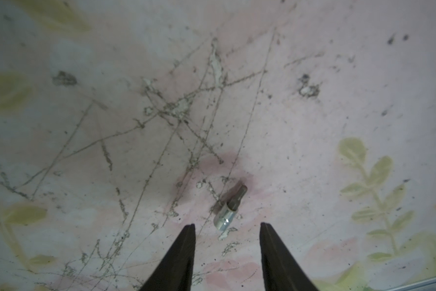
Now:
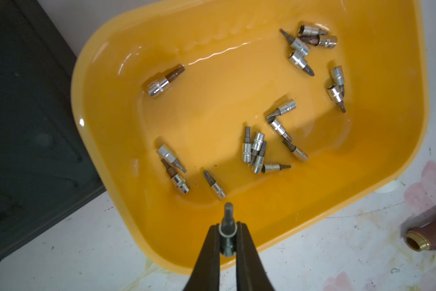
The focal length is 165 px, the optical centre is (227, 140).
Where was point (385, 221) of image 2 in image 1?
out of view
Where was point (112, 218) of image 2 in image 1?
out of view
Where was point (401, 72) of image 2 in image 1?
out of view
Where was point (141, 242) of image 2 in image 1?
out of view
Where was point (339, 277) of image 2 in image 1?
out of view
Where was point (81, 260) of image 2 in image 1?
out of view
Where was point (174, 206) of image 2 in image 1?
out of view
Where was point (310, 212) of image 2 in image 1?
out of view
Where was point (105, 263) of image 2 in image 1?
out of view
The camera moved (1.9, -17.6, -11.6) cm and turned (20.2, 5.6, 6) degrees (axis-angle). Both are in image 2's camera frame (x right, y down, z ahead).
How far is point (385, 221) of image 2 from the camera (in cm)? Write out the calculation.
Match in image 1: out of view, so can't triangulate
Depth ≈ 23.4 cm
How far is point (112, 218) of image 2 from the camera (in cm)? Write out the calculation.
Match in image 1: out of view, so can't triangulate
Depth ≈ 16.3 cm
